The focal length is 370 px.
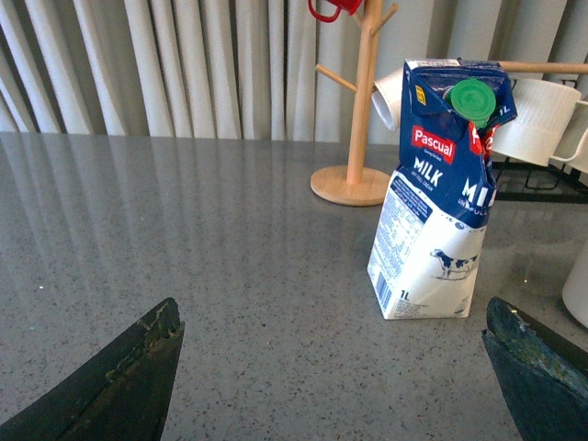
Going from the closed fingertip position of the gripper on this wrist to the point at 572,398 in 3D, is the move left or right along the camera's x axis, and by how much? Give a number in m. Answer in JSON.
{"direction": "right", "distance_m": 0.045}

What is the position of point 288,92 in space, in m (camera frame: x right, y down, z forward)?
(-0.012, -0.254, 0.695)

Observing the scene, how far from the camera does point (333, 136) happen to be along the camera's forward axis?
2.420ft

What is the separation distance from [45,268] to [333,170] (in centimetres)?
39.5

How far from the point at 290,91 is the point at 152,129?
29.6 centimetres

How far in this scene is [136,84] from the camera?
726 mm

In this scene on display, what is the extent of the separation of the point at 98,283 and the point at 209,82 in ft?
1.598

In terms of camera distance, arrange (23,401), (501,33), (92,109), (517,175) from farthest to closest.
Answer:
(92,109), (501,33), (517,175), (23,401)

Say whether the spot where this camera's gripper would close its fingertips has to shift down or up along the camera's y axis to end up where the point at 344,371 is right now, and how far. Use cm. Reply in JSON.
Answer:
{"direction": "down", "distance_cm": 8.2}

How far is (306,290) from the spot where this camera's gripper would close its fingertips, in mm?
240

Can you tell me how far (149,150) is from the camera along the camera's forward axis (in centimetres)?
67.9

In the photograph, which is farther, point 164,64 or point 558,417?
point 164,64

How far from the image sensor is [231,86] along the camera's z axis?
695mm

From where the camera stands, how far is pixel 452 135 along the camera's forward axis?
23.6 cm

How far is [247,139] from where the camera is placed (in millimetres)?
754

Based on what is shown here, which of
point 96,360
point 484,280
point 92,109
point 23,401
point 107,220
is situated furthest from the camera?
point 92,109

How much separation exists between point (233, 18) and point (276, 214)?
0.400 meters

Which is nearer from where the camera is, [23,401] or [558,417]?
[558,417]

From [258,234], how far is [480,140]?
0.859 ft

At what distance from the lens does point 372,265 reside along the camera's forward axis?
0.353 meters

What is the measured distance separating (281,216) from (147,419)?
1.275 ft

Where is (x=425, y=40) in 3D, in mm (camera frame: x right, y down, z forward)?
(229, -323, 633)

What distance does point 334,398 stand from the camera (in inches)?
9.50

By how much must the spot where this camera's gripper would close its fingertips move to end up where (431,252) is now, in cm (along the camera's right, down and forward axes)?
(9.0, -0.3, 16.2)

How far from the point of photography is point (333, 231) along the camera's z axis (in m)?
0.435

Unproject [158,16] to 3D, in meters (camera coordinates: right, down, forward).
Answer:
(-0.236, -0.364, 0.632)
